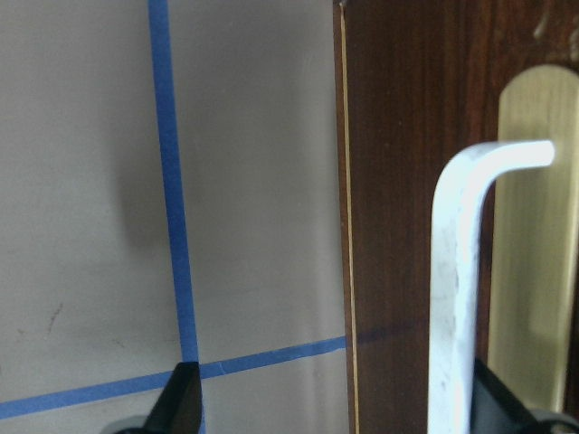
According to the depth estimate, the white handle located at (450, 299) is 12.3 centimetres from the camera.
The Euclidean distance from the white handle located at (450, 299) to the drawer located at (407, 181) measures 8.7 centimetres.
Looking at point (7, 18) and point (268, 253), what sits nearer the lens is point (7, 18).
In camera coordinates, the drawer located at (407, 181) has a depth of 19.9 centimetres.
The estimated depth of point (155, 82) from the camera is 23.2 centimetres.
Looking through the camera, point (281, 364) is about 28.6 centimetres away.
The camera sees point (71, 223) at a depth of 23.0 centimetres.
